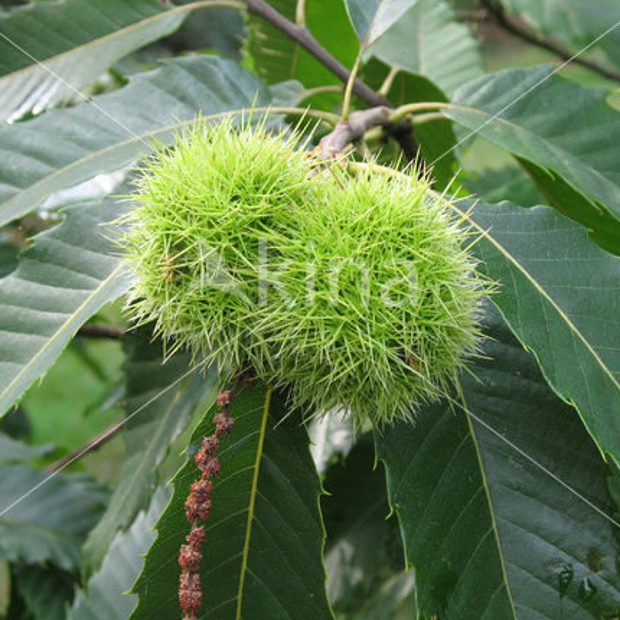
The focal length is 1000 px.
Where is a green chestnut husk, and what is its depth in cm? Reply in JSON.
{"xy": [303, 271], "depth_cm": 24.8}
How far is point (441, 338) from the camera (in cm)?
25.4
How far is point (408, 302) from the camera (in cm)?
24.8
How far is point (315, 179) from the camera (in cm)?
26.1
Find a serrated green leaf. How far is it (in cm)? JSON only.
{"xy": [149, 431], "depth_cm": 33.3}
